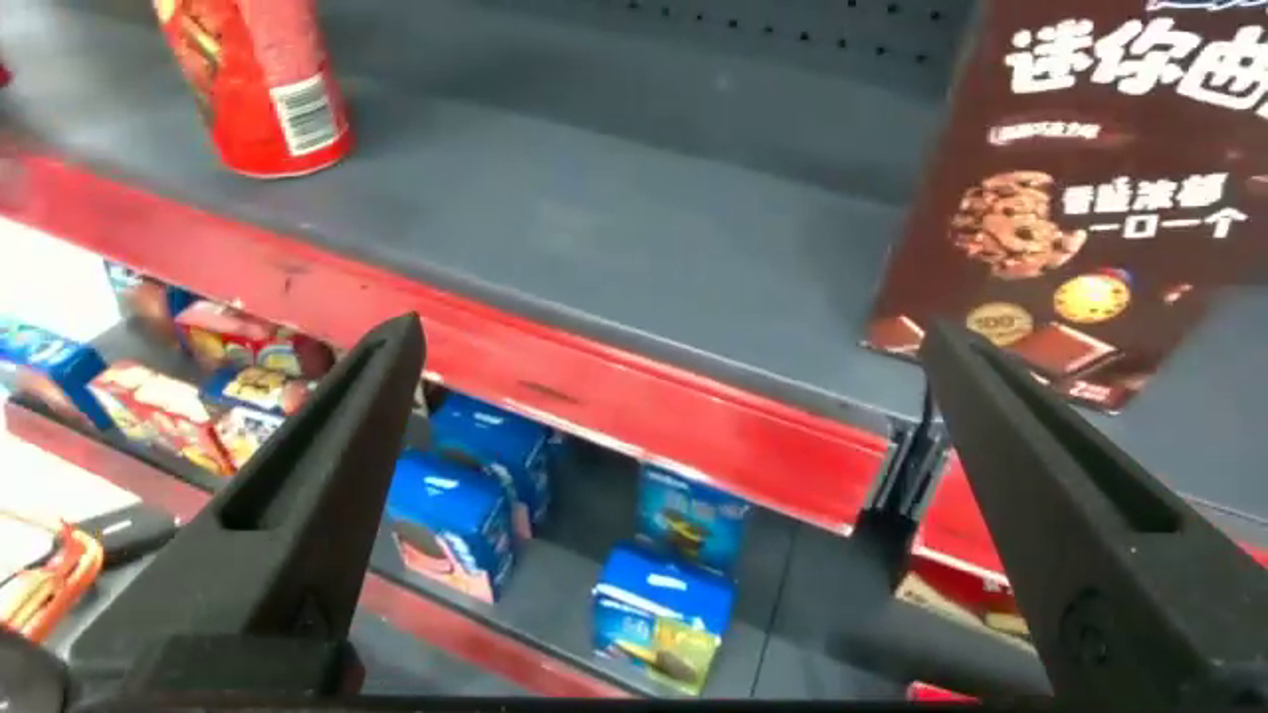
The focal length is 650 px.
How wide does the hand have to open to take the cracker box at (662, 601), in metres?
It measures about 0.097m.
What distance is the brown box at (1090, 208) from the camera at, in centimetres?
18.1cm from the camera.
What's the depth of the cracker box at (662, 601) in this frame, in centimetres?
Maybe 46.9cm.
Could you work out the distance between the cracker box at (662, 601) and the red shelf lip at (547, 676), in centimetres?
It's about 17.7cm.
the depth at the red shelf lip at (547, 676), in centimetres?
The red shelf lip at (547, 676) sits about 57.2cm away.
